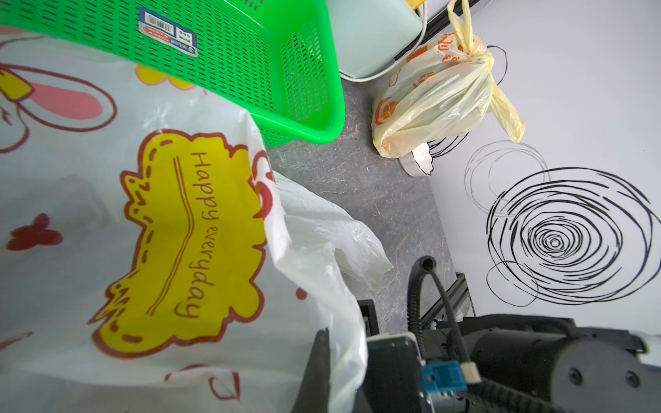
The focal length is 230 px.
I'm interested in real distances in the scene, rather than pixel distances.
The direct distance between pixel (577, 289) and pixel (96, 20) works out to 981 mm.
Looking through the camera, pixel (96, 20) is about 214 mm away.
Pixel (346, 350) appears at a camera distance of 77 mm.
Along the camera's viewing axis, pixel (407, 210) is 578 mm out.
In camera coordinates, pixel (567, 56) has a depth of 556 mm.
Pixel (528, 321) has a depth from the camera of 193 mm.
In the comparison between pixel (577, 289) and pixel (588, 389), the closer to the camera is pixel (588, 389).
